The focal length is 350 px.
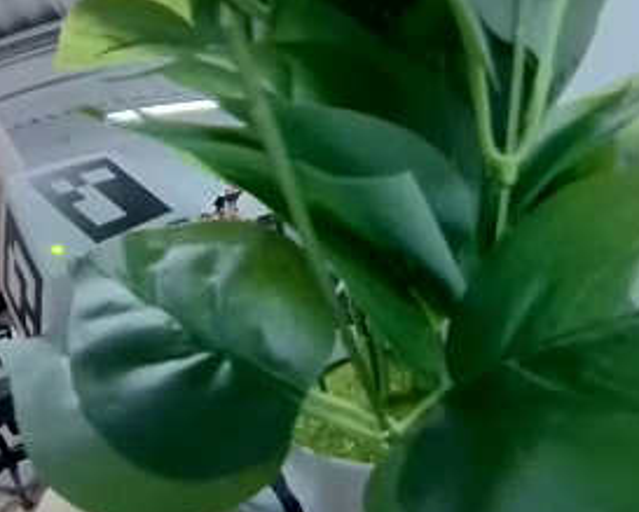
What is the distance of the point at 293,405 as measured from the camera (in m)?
0.067

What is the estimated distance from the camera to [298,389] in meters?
0.068

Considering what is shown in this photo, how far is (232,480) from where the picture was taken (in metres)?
0.054

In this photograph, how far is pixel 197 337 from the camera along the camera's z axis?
0.226 feet

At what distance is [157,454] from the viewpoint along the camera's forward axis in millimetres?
53

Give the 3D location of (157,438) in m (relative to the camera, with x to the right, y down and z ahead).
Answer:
(-0.029, 0.028, 0.055)

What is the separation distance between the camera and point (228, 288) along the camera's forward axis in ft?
0.237

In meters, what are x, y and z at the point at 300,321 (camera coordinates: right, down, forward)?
(-0.004, 0.013, 0.072)

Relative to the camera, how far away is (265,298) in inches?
2.82

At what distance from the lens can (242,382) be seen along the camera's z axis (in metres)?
0.066

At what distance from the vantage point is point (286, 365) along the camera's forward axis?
0.068 meters
